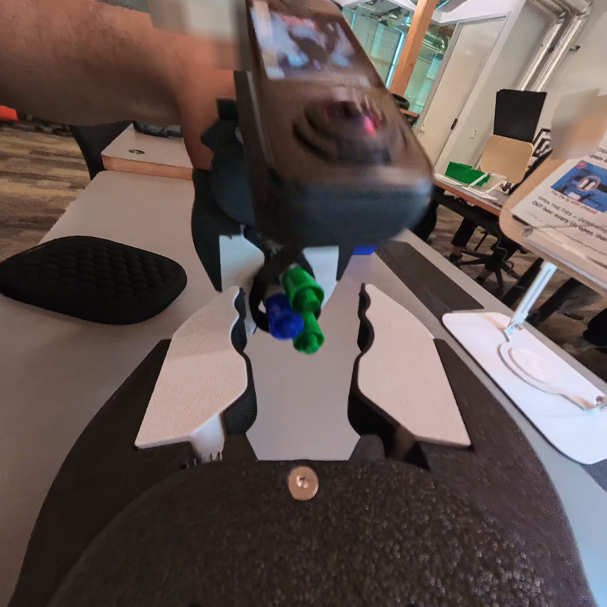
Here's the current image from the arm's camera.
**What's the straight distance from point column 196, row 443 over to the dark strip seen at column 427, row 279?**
It comes to 21.1 inches.

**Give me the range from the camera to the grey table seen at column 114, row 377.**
I'd say 9.1 inches.

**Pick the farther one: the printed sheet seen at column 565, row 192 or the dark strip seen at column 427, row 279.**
The dark strip is the farther one.

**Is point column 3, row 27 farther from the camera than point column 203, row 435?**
yep

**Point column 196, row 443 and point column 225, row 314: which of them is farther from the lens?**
Point column 225, row 314 is further.

